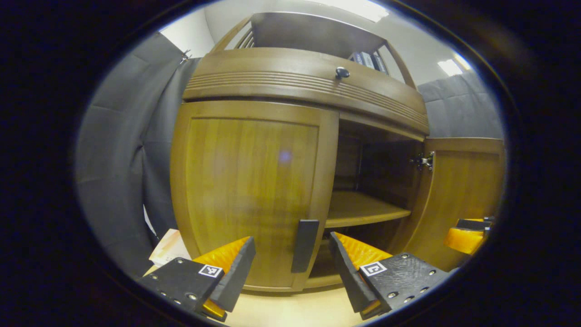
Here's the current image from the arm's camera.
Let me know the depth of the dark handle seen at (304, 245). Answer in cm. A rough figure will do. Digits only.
21

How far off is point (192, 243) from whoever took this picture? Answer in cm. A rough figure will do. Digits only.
21

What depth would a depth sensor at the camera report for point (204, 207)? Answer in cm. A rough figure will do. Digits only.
21

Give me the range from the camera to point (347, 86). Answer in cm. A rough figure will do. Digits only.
22

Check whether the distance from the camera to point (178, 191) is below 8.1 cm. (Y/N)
N

